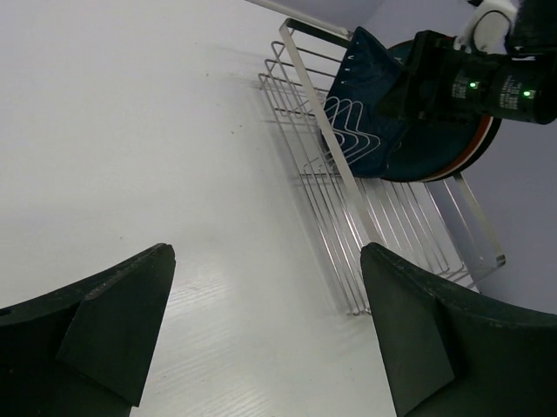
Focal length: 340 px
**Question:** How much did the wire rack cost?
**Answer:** I can't tell the rack's price from the photo.

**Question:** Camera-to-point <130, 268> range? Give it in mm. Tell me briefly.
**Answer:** Roughly 111 millimetres from the viewpoint.

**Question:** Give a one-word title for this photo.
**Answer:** Dishrack

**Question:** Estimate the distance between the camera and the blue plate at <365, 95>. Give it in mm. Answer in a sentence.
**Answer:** The blue plate at <365, 95> sits about 490 millimetres away.

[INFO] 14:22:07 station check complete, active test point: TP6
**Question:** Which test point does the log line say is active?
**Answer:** The active test point is TP6.

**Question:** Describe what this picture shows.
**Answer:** A white wire rack holding dark plates sits on a pale surface, with black gripper fingers at the bottom and a black device with green lights at the upper right.

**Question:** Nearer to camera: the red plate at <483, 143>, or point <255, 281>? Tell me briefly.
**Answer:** Point <255, 281>, I think.

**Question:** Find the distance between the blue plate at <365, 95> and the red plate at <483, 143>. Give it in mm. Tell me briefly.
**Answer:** Estimated: 176 millimetres.

